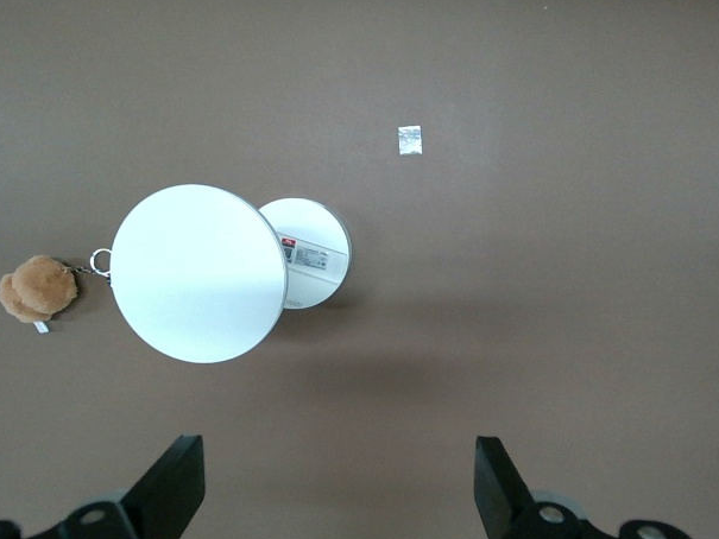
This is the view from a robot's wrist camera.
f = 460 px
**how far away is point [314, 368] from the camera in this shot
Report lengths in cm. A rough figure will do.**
53

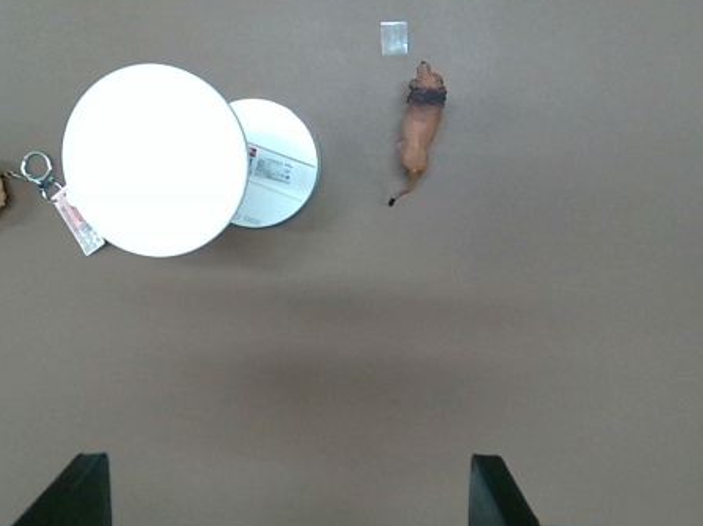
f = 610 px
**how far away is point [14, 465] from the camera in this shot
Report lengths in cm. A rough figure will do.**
65

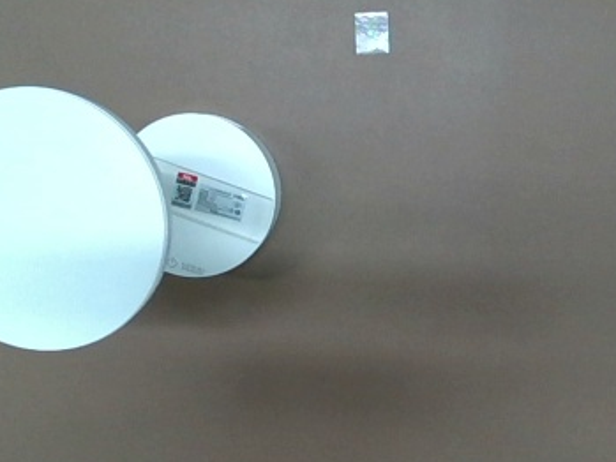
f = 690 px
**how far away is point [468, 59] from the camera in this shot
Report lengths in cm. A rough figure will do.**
49

